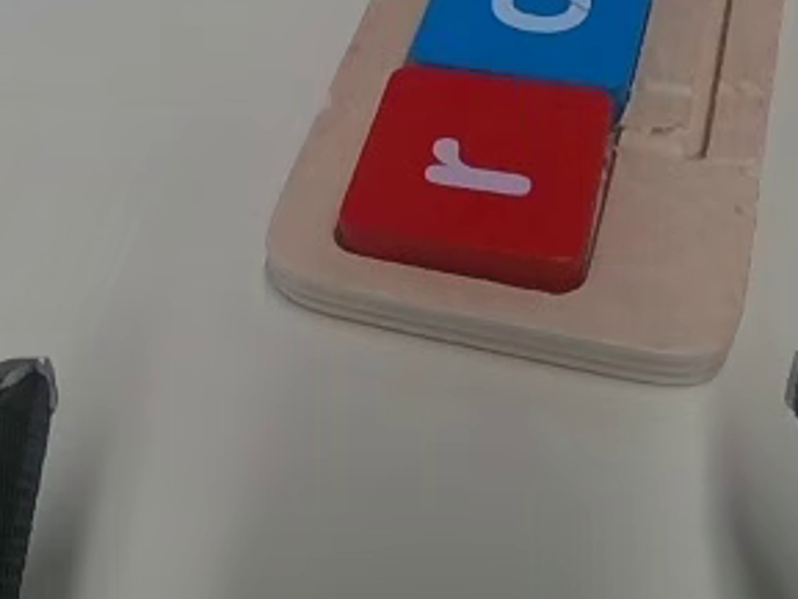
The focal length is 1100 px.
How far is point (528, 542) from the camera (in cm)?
12.0
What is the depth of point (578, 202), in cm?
13.4
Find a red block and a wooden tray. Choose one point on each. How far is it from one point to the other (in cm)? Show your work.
Red block: at (481, 172), depth ~ 13.7 cm
Wooden tray: at (653, 316), depth ~ 12.8 cm
Gap in the image plane ~ 2.6 cm
Depth gap = 13.7 - 12.8 = 0.9 cm
Distance = sqrt(gap in the image plane**2 + depth gap**2) = sqrt(2.6**2 + 0.9**2) = 2.8 cm
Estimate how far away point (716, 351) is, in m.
0.126
